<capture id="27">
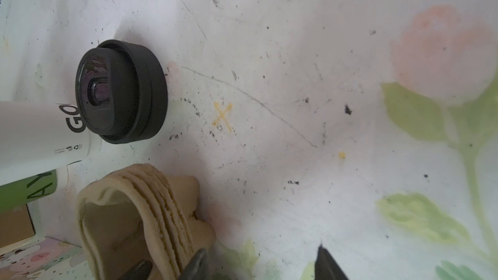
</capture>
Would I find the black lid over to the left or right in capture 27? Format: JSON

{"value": "left"}

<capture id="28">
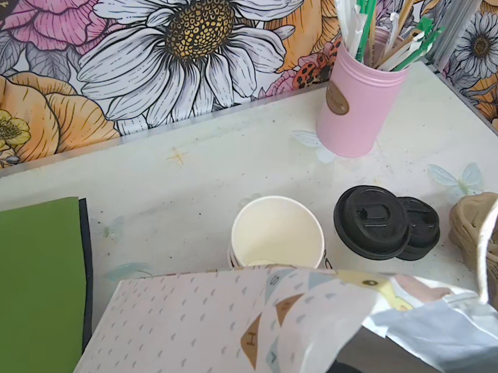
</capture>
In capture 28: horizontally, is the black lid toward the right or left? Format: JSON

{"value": "right"}

